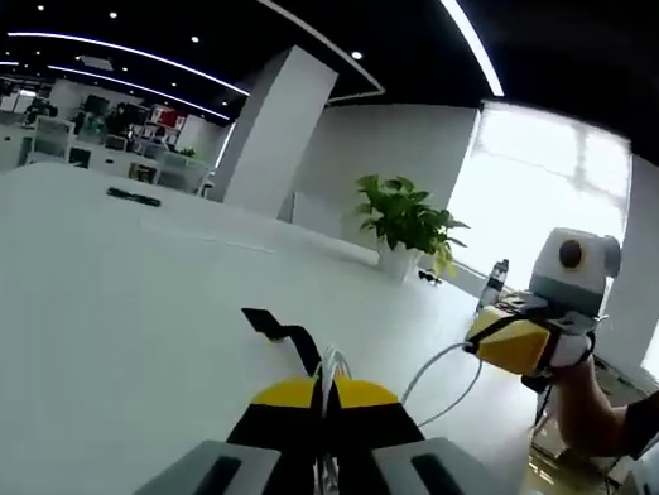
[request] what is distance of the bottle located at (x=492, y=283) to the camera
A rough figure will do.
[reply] Depth: 0.9 m.
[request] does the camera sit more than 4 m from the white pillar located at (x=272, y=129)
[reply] Nope
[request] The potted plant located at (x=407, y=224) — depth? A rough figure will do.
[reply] I'd estimate 0.9 m.
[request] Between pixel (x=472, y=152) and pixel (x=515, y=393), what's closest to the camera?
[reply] Pixel (x=515, y=393) is closest.
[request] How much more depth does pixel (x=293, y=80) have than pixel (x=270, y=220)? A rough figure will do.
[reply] 1.4 m behind.
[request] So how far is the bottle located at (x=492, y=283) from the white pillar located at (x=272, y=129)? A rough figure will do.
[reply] Roughly 2.6 m in a straight line.
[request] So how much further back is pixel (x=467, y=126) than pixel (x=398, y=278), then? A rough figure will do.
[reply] 1.4 m behind.
